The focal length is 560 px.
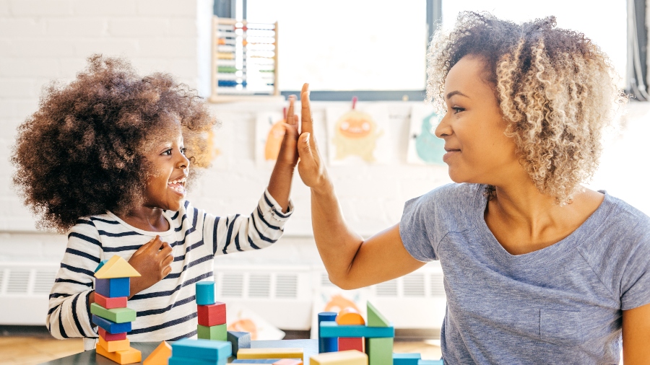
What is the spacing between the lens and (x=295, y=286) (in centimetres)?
231

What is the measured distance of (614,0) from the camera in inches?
98.0

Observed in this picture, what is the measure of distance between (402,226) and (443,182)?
1364 mm

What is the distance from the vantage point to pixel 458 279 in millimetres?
906

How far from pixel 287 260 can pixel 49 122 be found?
1.37 m

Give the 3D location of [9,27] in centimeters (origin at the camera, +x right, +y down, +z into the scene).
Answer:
(-132, -65, 234)

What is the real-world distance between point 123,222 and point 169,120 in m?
0.24

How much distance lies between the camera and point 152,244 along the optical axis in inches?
37.6

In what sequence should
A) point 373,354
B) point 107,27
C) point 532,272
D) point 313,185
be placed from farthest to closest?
point 107,27 > point 313,185 > point 532,272 > point 373,354

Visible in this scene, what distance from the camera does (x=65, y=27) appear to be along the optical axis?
2326 mm

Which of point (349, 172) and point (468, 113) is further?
point (349, 172)

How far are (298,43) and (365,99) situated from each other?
0.40 m

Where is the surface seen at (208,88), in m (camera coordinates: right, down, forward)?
(-0.52, -0.42, 2.48)

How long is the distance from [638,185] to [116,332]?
227 cm

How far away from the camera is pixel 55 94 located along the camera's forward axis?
1.24 metres

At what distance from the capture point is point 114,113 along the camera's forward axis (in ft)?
3.94

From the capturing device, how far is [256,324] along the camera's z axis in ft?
7.32

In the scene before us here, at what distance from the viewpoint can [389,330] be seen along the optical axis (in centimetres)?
64

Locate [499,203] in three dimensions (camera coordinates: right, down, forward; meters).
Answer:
(0.31, 0.04, 0.98)

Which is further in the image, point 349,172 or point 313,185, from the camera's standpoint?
point 349,172

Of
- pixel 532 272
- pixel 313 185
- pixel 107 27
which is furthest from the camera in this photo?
pixel 107 27

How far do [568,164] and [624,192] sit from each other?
68.2 inches

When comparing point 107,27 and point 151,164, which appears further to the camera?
point 107,27
